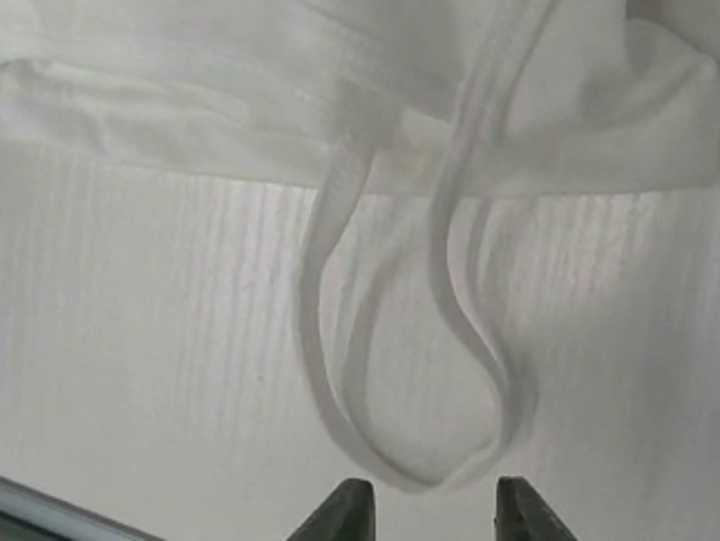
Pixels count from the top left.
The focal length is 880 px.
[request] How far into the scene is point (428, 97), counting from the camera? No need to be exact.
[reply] Around 17 centimeters
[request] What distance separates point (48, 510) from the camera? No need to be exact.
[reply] Around 26 centimeters
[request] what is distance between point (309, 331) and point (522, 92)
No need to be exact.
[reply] Around 8 centimeters
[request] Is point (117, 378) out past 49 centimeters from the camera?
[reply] Nope
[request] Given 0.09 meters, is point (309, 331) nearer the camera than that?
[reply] Nope
